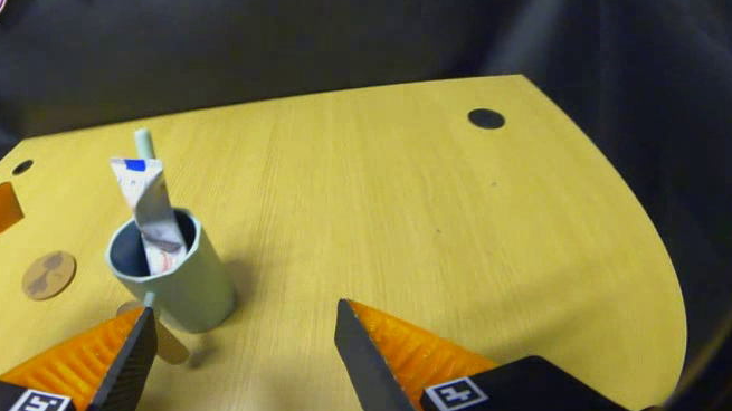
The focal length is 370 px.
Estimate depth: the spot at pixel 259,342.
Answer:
about 25.6 cm
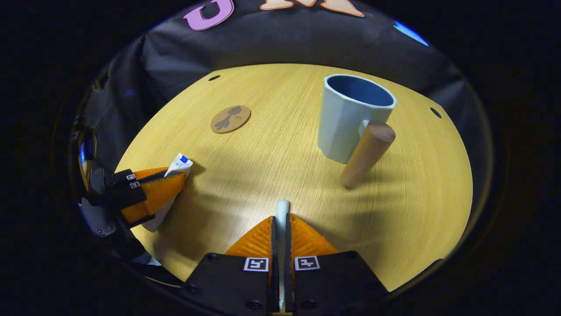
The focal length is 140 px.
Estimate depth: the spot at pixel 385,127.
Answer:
about 7.0 cm
